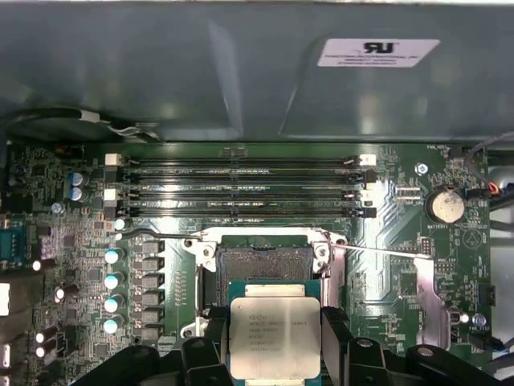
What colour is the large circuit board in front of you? Green
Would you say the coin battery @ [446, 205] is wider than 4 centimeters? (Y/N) N
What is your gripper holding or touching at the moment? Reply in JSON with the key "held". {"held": "cpu"}
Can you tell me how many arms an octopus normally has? An octopus normally has eight arms.
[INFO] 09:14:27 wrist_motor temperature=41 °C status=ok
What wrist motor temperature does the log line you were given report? The log line reports a wrist motor temperature of 41 °C.
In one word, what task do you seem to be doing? Assembly
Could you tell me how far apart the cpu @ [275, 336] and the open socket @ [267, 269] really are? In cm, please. Around 4.8 centimeters
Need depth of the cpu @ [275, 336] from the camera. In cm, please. Around 15.0 centimeters
